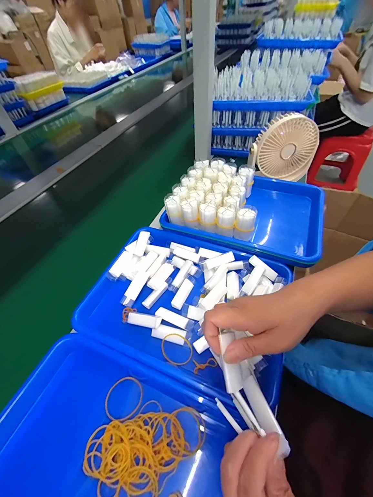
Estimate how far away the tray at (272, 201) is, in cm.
48.3
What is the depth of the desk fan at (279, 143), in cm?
53.1
